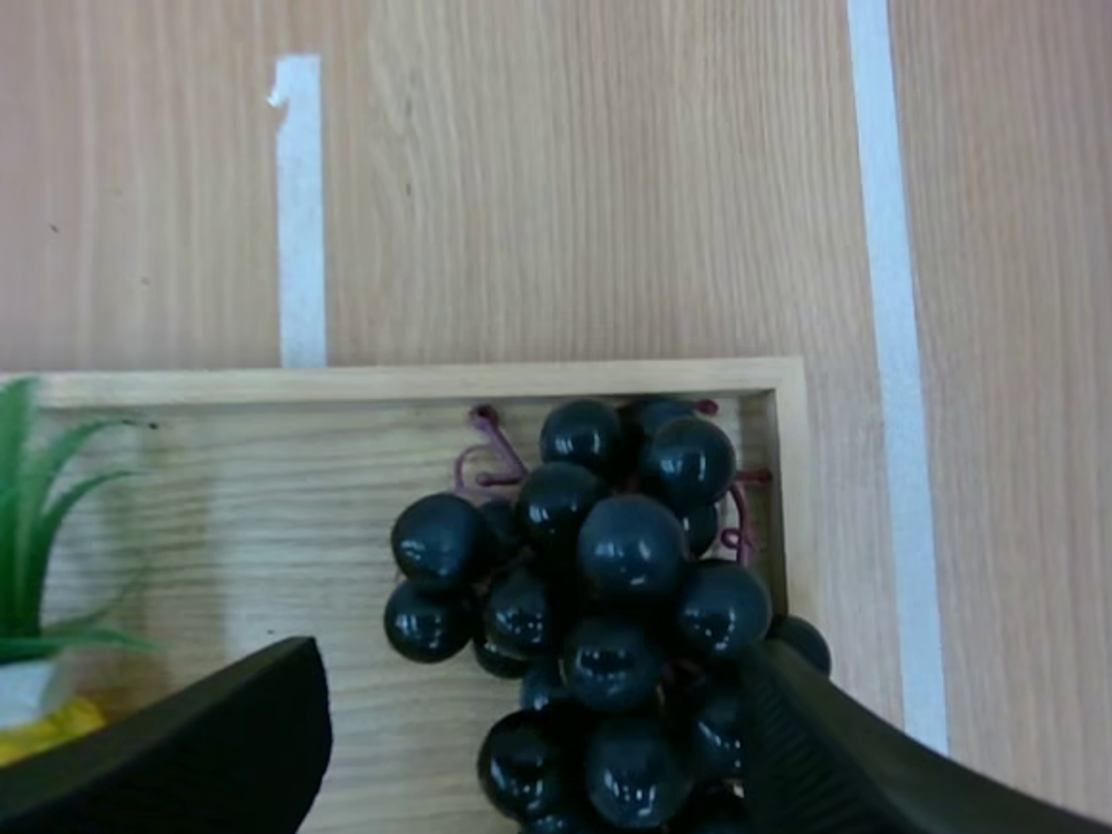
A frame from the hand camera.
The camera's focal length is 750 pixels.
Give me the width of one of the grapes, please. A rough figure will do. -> About 2 centimetres
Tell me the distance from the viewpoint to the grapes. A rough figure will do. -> About 14 centimetres
